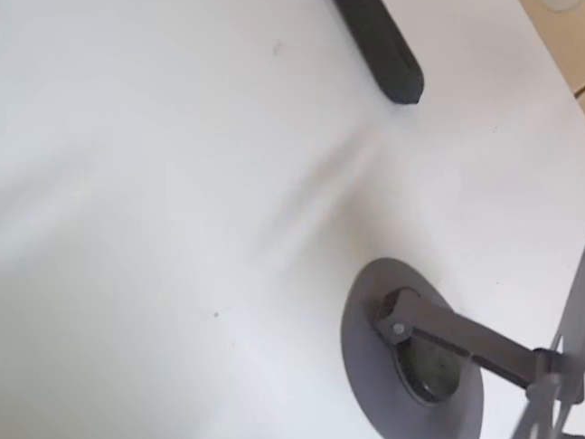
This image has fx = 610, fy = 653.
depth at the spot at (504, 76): 451mm
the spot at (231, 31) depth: 256mm
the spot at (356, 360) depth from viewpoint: 216mm
